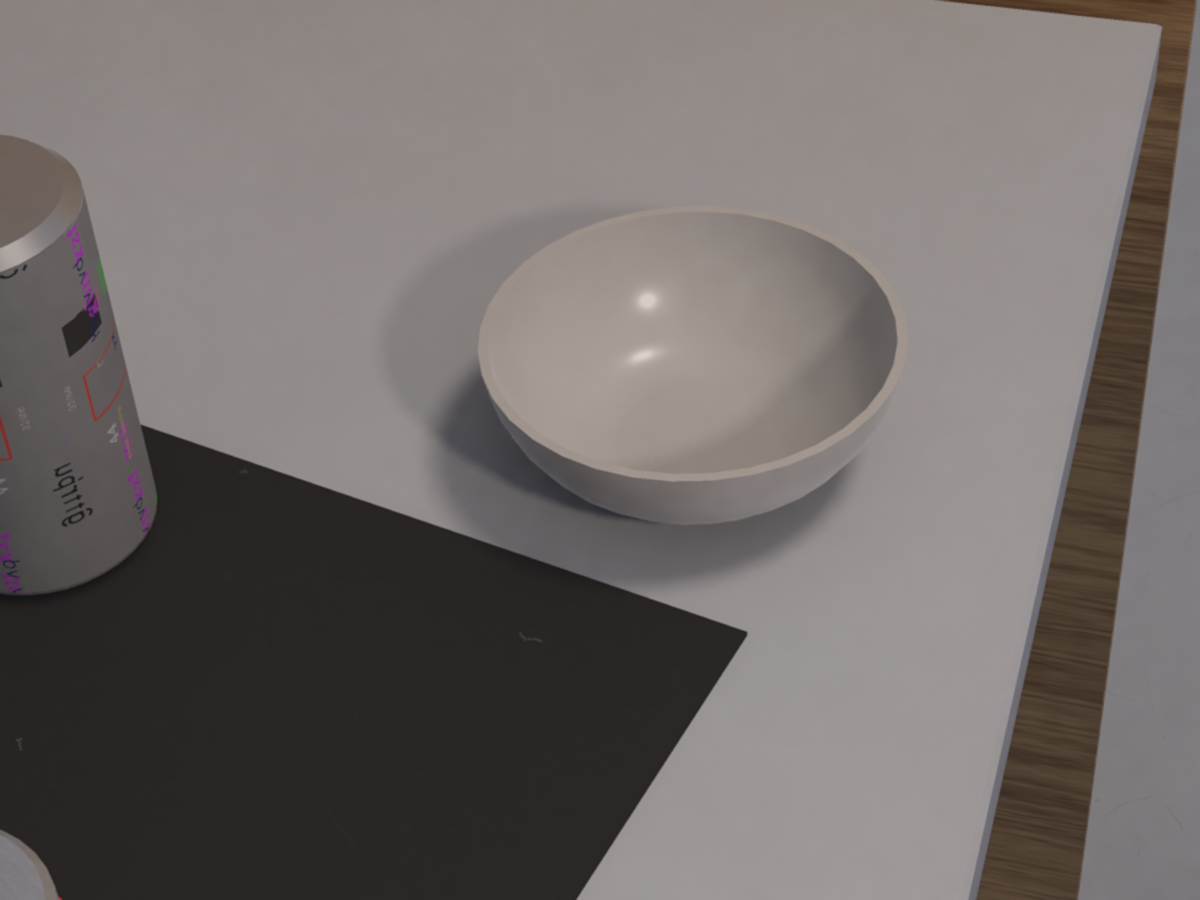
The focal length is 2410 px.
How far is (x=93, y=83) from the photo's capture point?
2.964 ft

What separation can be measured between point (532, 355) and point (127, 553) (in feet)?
0.444

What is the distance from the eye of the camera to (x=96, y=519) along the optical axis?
0.689 m

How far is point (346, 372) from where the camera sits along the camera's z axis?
0.771 metres

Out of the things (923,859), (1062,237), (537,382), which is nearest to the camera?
(923,859)

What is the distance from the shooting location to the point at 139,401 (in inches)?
30.16

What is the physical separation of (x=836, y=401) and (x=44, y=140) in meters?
0.326

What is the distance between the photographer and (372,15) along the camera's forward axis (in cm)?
92.8

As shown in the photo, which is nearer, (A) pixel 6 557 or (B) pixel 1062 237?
(A) pixel 6 557

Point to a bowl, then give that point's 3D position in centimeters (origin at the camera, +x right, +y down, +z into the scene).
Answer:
[693, 361], at (2.9, -2.8, 75.8)

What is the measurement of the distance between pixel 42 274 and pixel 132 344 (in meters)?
0.157

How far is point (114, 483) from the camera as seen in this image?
0.688 m

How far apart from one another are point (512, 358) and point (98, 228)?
18.9 centimetres

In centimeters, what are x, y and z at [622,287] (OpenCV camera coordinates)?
(0.7, -5.1, 75.7)

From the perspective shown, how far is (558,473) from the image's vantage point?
0.681 meters

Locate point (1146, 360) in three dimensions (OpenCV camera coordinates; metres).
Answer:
(0.232, -0.038, 1.025)

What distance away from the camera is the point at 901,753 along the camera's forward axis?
643mm

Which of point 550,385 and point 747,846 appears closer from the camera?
point 747,846
